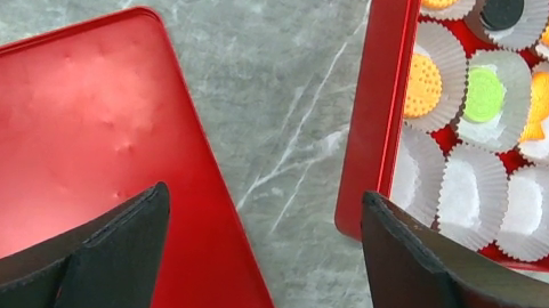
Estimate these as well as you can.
(1) If this photo were rotated a quarter turn clockwise, would the red lid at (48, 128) end up above or below the black disc? Answer in JSON.
Solution: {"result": "above"}
(2) Sliding a ruler held flat across the picture from its bottom edge upward, which of the red lid or the black disc does the ruler reach first? Answer in JSON.
Solution: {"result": "the red lid"}
(3) If the image were flipped vertically, which would be further left, the black disc or the red lid? Answer in JSON.
Solution: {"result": "the red lid"}
